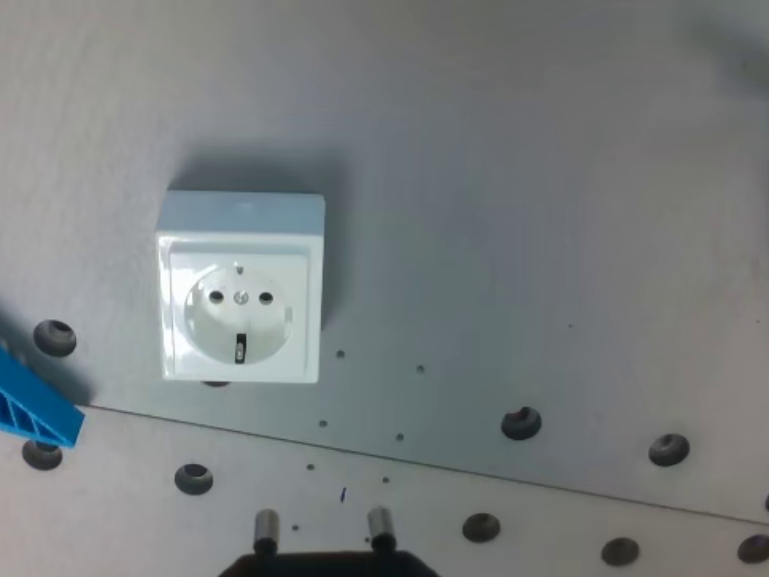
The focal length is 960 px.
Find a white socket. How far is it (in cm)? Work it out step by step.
Location: (240, 255)
Opposite edges: (236, 380), (241, 194)
Apparent size = √((241 - 236)² + (380 - 194)²) = 186 px
Real size ≈ 7.0 cm
Depth = focal length · real size / apparent size = 960 · 7.0 / 186 = 36.1 cm
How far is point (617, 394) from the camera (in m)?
0.418
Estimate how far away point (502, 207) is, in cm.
37.4
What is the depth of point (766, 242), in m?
0.382
